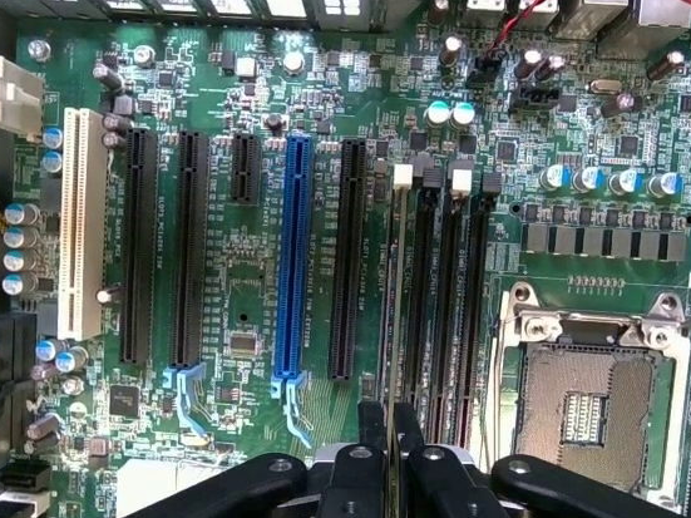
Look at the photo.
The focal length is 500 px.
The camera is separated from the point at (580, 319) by 18.7cm.
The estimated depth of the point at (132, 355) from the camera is 18.8cm.
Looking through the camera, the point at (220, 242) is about 19.5cm away.
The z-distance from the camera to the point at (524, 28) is 18.5cm.
